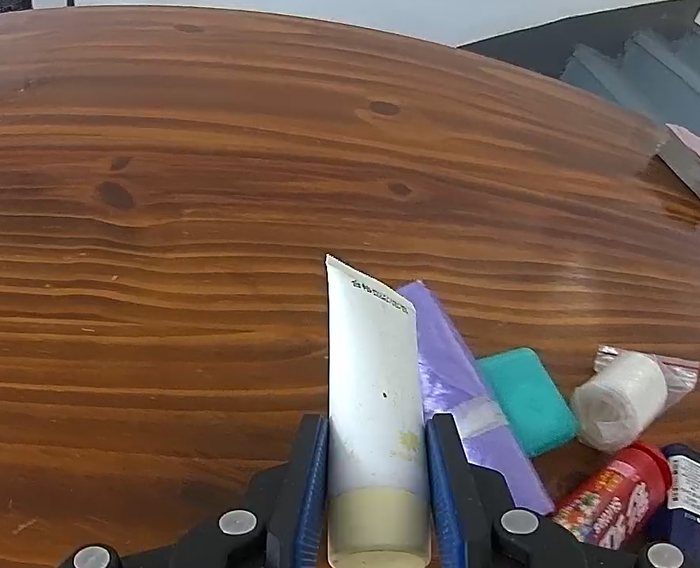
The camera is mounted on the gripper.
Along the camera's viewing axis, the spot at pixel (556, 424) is 18.9 cm out.
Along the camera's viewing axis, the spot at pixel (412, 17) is 152.3 cm out.
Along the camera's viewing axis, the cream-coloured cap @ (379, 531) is 9.4 cm out.
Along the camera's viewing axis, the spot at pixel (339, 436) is 11.1 cm out.
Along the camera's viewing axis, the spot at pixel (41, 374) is 16.8 cm out.
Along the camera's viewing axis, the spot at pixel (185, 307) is 20.8 cm out.
